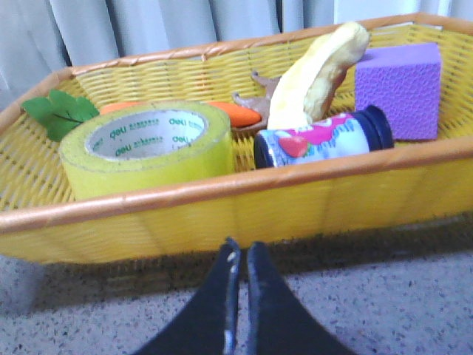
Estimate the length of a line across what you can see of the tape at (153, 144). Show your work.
True size ≈ 10.2 cm
Edges: (61, 160), (230, 131)
Size in pixels = √((230 - 61)² + (160 - 131)²) = 171 px
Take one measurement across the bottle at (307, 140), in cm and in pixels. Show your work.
True size ≈ 8.4 cm
Edges: (254, 151), (389, 124)
Size in pixels = √((389 - 254)² + (151 - 124)²) = 138 px
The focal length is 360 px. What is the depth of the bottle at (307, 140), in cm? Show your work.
Distance from the camera = focal length · true size / size in pixels = 360 · 8.4 / 138 = 21.9 cm
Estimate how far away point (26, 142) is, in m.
0.276
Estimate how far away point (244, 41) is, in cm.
39.1
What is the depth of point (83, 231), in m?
0.166
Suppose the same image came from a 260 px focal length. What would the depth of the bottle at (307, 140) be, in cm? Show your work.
Distance from the camera = focal length · true size / size in pixels = 260 · 8.4 / 138 = 15.8 cm
